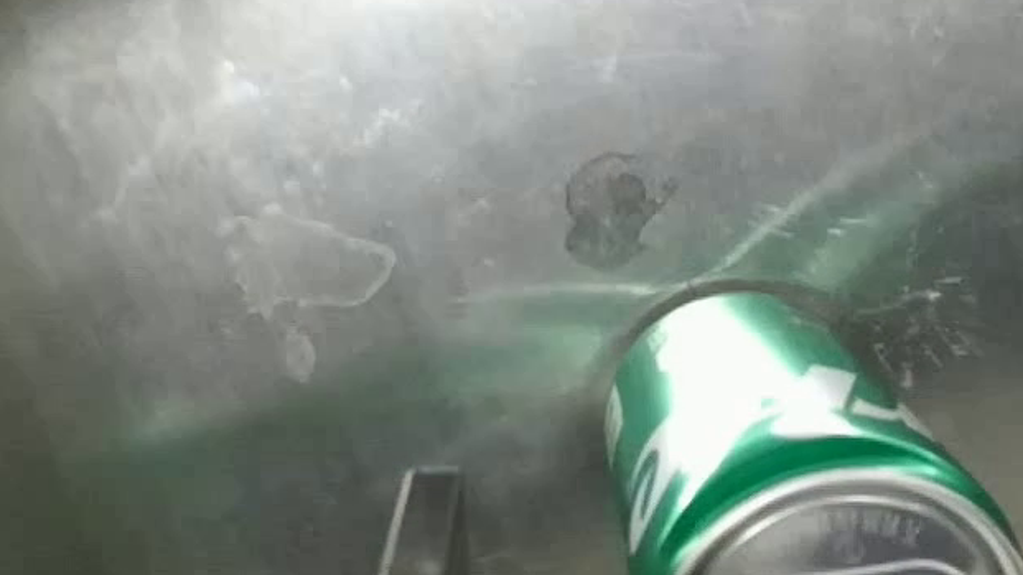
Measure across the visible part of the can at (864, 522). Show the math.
Actual size ≈ 5.2 cm
Endpoints: (628, 562), (993, 501)
Size in pixels = √((993 - 628)² + (562 - 501)²) = 370 px
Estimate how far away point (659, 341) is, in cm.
24.1
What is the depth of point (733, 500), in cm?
16.3
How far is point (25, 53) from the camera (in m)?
0.236
